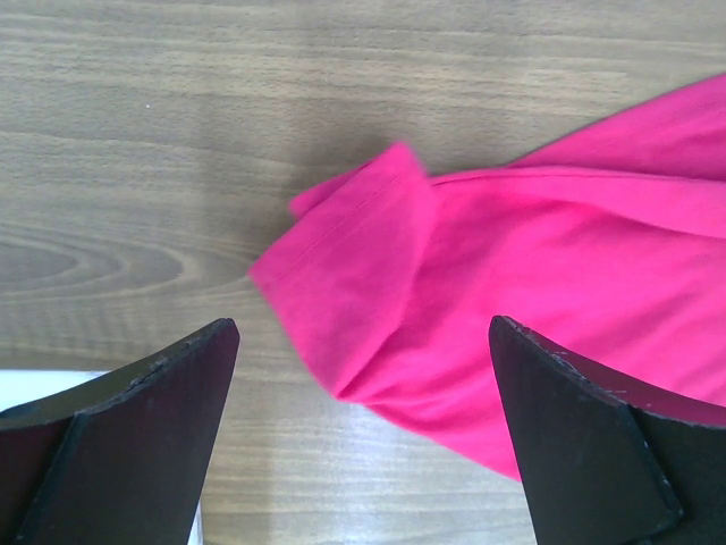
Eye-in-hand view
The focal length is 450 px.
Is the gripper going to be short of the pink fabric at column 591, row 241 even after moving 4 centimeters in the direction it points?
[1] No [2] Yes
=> 2
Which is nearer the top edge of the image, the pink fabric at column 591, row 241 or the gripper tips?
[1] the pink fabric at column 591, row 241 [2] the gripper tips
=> 1
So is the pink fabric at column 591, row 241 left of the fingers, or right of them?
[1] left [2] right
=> 2
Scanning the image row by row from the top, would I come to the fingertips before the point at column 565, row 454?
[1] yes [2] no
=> 1
